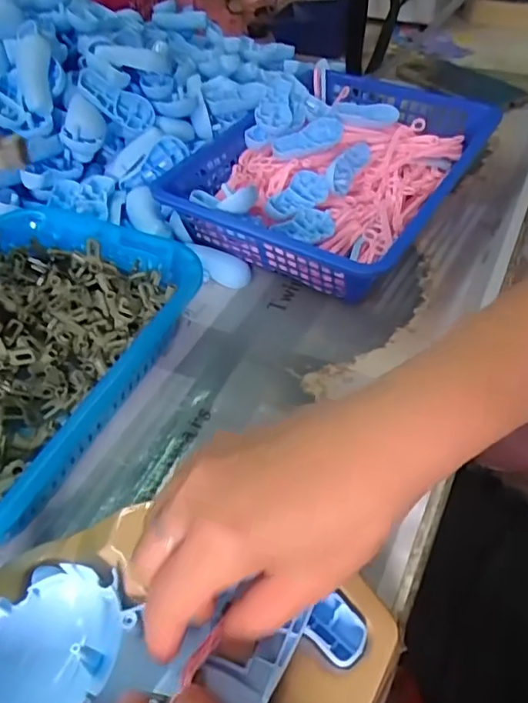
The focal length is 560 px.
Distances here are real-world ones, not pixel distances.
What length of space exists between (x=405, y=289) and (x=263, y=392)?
0.529 feet

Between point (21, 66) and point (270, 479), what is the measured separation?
1.494ft

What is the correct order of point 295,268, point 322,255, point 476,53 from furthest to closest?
point 476,53 > point 295,268 > point 322,255

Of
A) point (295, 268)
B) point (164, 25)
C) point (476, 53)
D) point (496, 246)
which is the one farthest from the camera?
point (476, 53)

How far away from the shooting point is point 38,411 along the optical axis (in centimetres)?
37.4

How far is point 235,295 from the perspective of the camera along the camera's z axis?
0.462m

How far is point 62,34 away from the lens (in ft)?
1.848

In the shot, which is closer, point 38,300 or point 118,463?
point 118,463

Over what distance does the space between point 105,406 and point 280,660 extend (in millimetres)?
190

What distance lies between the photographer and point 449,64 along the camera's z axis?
2.463ft

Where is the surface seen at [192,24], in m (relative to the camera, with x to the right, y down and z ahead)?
(-0.090, -0.408, 0.693)

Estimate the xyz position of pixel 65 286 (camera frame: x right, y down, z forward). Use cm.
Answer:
(-14.4, -4.7, 40.3)

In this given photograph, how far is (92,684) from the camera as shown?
0.821 ft

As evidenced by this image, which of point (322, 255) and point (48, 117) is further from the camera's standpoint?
point (48, 117)

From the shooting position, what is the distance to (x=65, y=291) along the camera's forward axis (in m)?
0.401

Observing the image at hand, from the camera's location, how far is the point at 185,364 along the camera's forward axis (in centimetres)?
41.0

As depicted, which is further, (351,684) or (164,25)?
(164,25)

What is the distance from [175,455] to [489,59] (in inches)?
29.22

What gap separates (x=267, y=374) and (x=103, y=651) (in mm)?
203

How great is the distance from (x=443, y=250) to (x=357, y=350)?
0.487 ft

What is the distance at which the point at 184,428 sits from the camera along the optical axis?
1.223 ft

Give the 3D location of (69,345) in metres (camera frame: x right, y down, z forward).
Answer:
(-0.141, -0.004, 0.404)

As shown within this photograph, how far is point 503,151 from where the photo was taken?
594 mm
